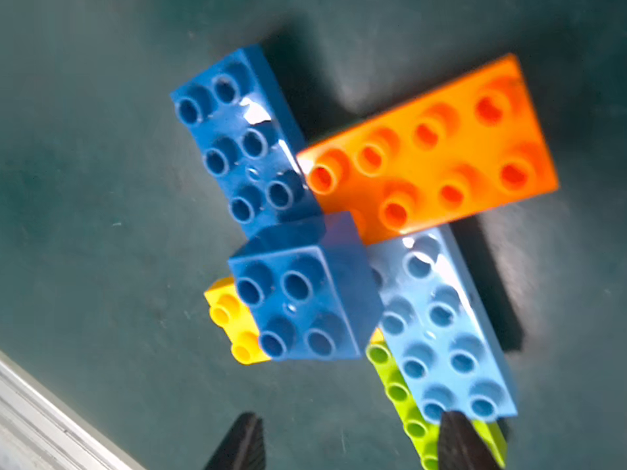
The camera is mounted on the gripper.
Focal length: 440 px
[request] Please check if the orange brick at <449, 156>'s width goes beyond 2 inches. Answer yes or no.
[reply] no
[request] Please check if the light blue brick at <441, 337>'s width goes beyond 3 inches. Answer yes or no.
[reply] no
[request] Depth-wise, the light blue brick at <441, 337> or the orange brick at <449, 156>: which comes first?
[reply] orange brick
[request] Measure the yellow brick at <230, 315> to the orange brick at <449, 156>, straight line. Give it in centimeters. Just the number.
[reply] 10.0
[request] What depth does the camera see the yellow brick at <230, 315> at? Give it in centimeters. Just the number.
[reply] 16.6
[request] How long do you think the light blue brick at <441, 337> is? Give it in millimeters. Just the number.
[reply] 62
